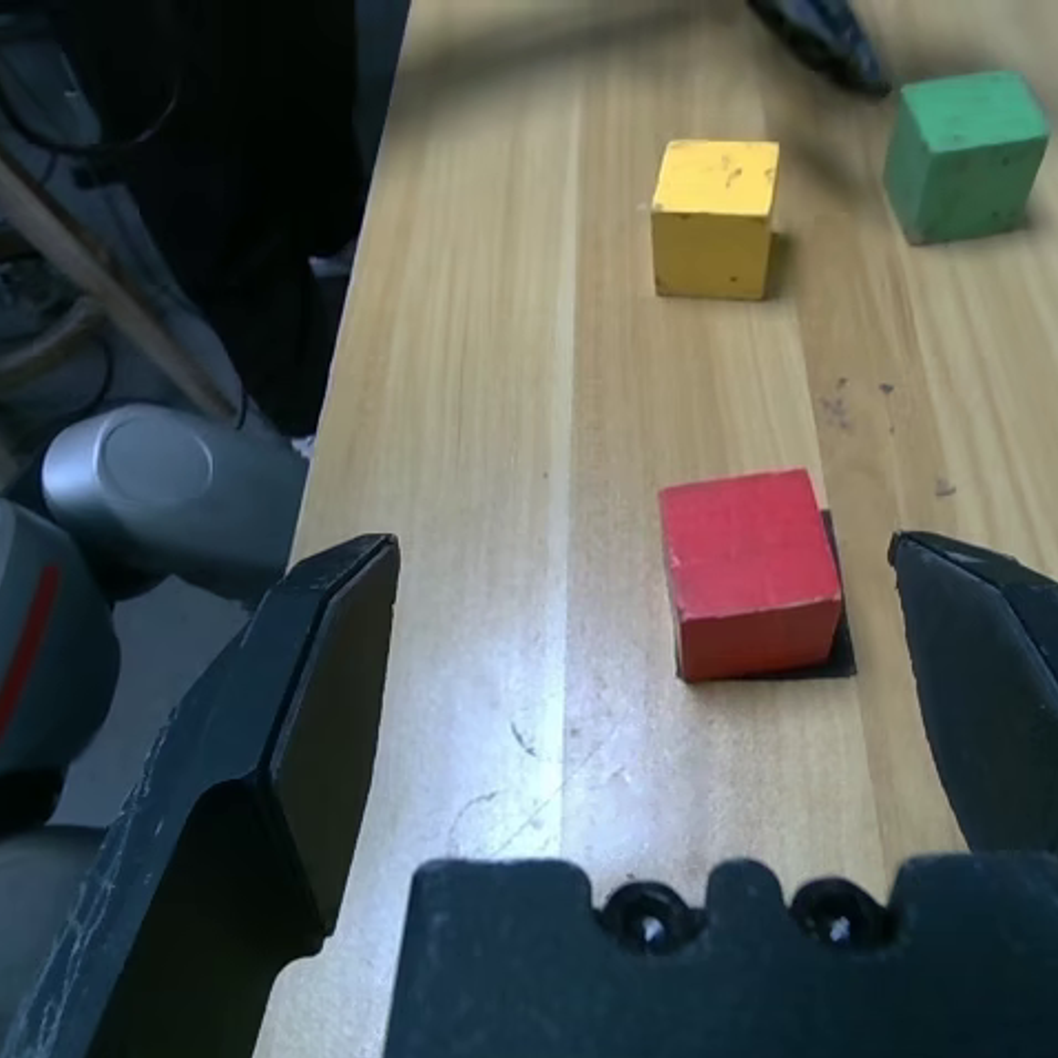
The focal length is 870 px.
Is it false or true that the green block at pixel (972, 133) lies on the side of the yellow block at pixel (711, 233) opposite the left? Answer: True
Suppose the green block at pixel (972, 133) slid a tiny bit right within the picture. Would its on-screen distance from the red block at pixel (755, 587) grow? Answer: Yes
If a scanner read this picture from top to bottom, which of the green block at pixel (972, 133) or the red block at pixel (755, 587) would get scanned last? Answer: The red block
